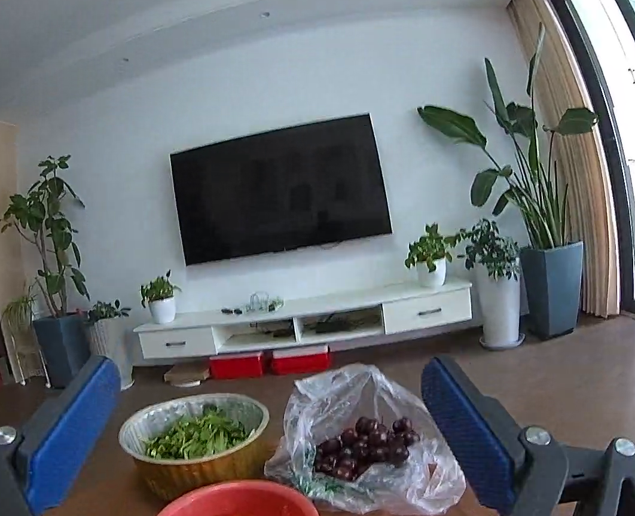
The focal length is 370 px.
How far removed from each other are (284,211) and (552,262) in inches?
60.69

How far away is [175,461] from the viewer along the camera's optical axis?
1.208 ft

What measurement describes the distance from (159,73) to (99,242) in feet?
4.239

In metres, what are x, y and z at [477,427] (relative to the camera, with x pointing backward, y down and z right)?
(-0.077, 0.041, 0.040)

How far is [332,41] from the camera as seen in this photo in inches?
84.25

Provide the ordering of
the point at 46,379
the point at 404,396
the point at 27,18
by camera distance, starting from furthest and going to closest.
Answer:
the point at 46,379 > the point at 27,18 > the point at 404,396

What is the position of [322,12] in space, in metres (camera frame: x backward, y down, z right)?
(-2.077, -1.648, 0.086)

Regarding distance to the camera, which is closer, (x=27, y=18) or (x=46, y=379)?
(x=27, y=18)

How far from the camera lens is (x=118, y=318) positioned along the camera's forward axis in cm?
207.8

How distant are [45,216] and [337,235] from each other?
1886 millimetres

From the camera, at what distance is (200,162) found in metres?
2.152

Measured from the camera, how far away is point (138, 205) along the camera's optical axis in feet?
7.296

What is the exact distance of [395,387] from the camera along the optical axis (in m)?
0.470

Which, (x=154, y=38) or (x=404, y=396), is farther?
(x=154, y=38)

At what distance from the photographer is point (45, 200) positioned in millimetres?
2106

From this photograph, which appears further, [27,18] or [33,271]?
[33,271]

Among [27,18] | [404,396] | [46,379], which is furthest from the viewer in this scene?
[46,379]

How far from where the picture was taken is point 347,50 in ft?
7.015

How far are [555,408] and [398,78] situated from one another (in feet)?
6.664

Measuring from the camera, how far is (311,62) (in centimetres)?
215.2

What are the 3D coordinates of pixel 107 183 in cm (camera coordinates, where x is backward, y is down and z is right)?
(-223.0, -52.6, -146.3)

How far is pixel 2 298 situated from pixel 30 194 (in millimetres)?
861

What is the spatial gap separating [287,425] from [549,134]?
2.340 m
